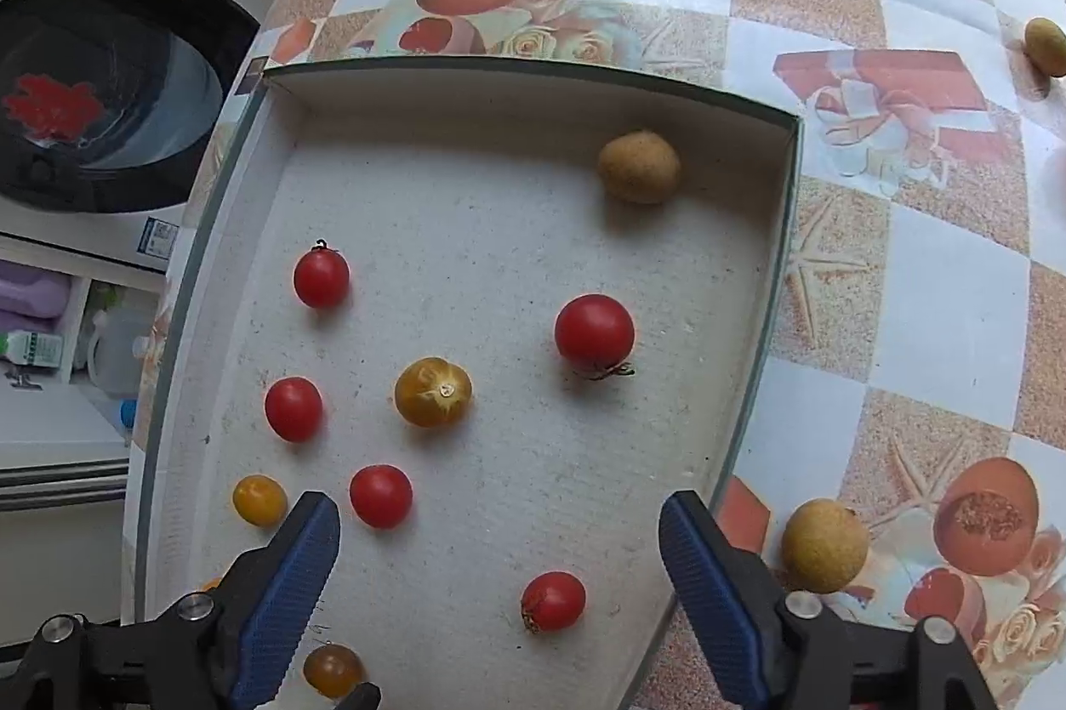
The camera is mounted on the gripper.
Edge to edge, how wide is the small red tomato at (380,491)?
2.1 centimetres
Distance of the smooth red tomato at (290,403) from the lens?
17.7 centimetres
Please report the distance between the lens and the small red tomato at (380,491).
16.3 centimetres
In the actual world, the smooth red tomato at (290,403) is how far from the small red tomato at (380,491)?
4.8 centimetres
